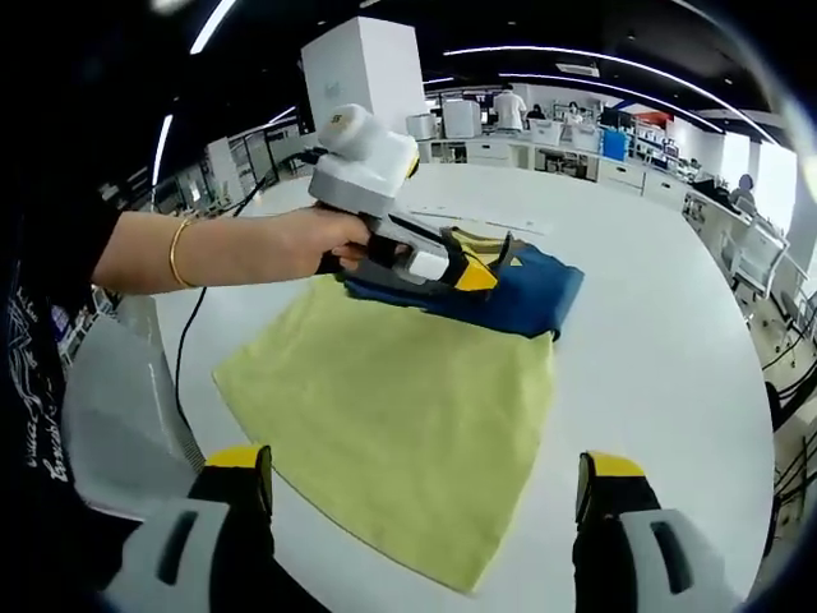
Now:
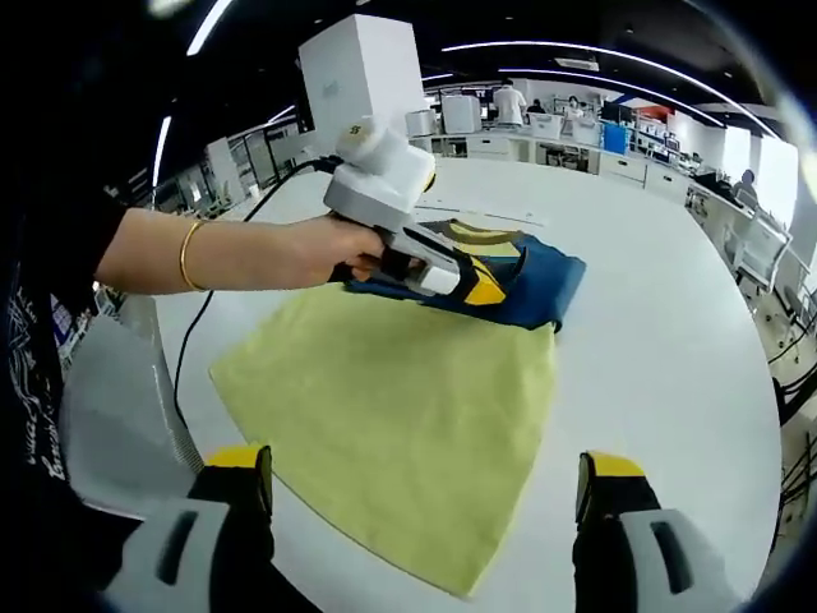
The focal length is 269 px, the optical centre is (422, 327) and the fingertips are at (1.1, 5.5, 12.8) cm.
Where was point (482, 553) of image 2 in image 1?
[484, 551]
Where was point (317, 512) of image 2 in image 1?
[321, 511]
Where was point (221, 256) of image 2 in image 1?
[217, 252]
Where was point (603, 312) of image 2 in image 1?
[600, 320]
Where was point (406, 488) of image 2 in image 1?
[409, 489]
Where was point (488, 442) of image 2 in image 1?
[489, 445]
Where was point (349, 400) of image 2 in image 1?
[352, 403]
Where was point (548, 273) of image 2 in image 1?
[547, 283]
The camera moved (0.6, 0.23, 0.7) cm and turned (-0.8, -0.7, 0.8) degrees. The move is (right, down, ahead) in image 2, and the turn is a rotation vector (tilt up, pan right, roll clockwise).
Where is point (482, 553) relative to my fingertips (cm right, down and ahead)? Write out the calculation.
Same point in image 1: (484, 551)
Lens distortion: too large to triangulate
Estimated depth ~ 12.1 cm
Right of the camera ~ 3.7 cm
Down from the camera ~ 14.1 cm
From the fingertips = (right, down, depth) - fingertips = (3.7, 14.1, 12.1) - (1.1, 5.5, 12.8) = (2.6, 8.6, -0.7) cm
Between the fingers? no
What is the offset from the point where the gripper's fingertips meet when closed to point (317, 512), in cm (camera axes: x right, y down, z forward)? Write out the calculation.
Same point in image 1: (321, 511)
Lens distortion: too large to triangulate
Estimated depth ~ 15.1 cm
Right of the camera ~ -7.6 cm
Down from the camera ~ 13.5 cm
From the fingertips = (right, down, depth) - fingertips = (-7.6, 13.5, 15.1) - (1.1, 5.5, 12.8) = (-8.7, 8.0, 2.3) cm
Between the fingers? no
